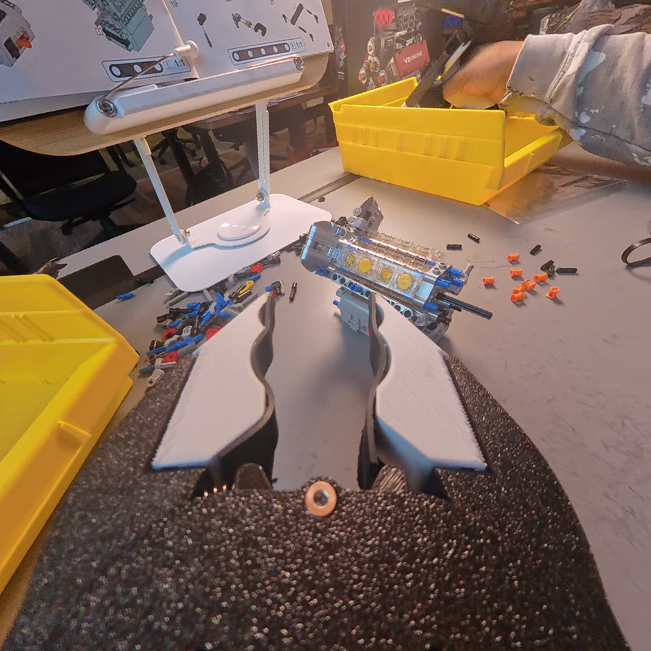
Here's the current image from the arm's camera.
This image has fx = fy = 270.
Query: Pick the farther one: the spot at 604,513 or the spot at 259,259.
Result: spot at 259,259
Query: I'd like the distance from the camera to the spot at 336,464. Report lengths in meters.
Result: 0.169
Query: If I'm looking through this camera, how far away is the spot at 265,434? Report lengths in meters.
Result: 0.071
Query: distance from the spot at 336,464 to the spot at 5,261? Report lengths in meters.
Result: 2.100
Query: What depth would a depth sensor at the camera report for the spot at 5,261? Report lengths in meters.
Result: 1.401
